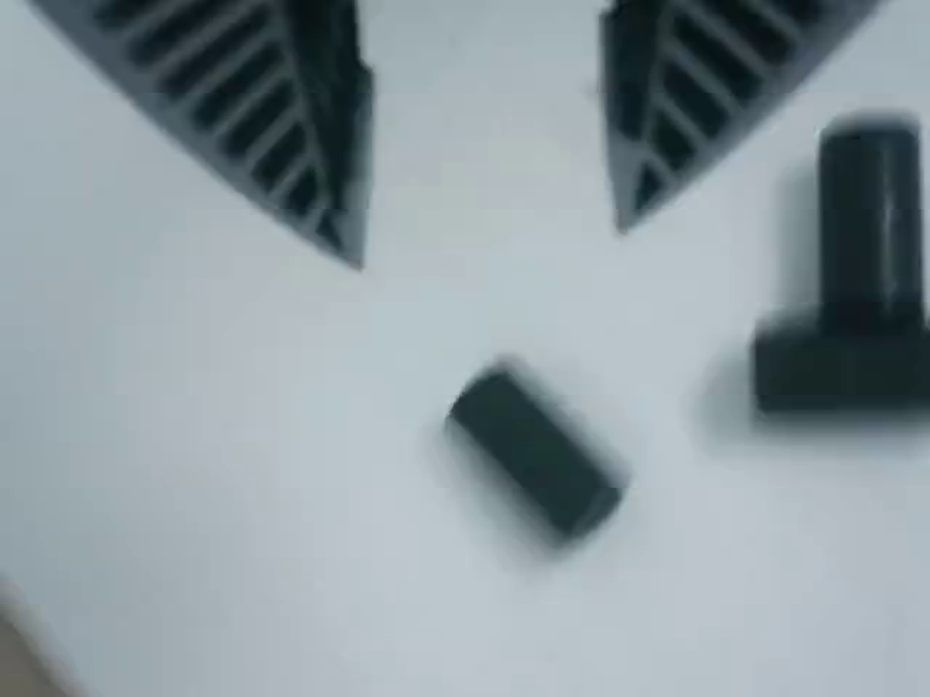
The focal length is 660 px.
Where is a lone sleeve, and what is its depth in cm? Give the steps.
Position in the image: (536, 455)
Opposite edges: (508, 478), (566, 426)
Size in the image = sqrt((566 - 508)**2 + (478 - 426)**2) = 78 px
True size ~ 2.9 cm
Distance = focal length * true size / size in the image = 660 * 2.9 / 78 = 24.5 cm
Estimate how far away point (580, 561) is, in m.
0.288
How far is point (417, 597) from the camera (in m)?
0.283
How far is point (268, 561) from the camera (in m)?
0.273
